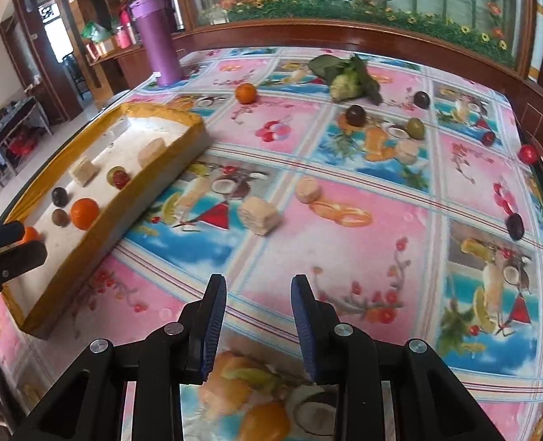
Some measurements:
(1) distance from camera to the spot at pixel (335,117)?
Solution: From where the picture was taken, the spot at pixel (335,117) is about 11.6 inches away.
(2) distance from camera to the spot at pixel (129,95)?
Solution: From where the picture was taken, the spot at pixel (129,95) is about 17.5 inches away.
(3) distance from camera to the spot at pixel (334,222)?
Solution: From where the picture was taken, the spot at pixel (334,222) is about 7.9 inches away.
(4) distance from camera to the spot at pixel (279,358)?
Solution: From where the picture was taken, the spot at pixel (279,358) is about 5.6 inches away.
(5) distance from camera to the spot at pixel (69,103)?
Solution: From where the picture was taken, the spot at pixel (69,103) is about 99.6 inches away.
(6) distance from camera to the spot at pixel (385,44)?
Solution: From where the picture was taken, the spot at pixel (385,44) is about 33.1 inches away.
